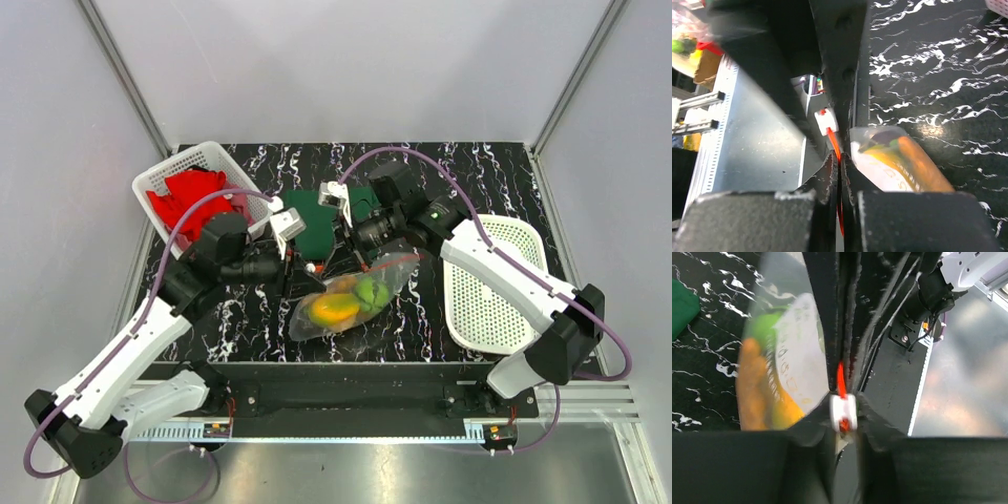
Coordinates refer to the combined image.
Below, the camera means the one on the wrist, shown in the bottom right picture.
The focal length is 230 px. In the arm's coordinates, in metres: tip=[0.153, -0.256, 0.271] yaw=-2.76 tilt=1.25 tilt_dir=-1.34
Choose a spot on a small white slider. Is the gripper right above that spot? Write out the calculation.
Small white slider: at (843, 412)
Spot straight below the gripper: (783, 426)
Error right in the image ≈ -0.018 m (measured parallel to the ground, though from here the point appears right of the landing spot)
Error up in the image ≈ -0.019 m (measured parallel to the ground, though from here the point appears above the landing spot)
Image right, in the arm's axes = (cos(yaw), sin(yaw)) = (cos(-2.76), sin(-2.76)) = (-0.928, -0.372)
Image up, in the arm's axes = (-sin(yaw), cos(yaw)) = (0.372, -0.928)
Move = error right × image right + error up × image up = -0.018 × (-0.928, -0.372) + (-0.019) × (0.372, -0.928) = (0.010, 0.024) m
New position = tip + move = (0.153, -0.256) + (0.010, 0.024) = (0.163, -0.232) m
Distance to move = √(0.010² + 0.024²) = 0.026 m
Lined up (within 0.02 m)? 0.026 ≥ 0.02, so no
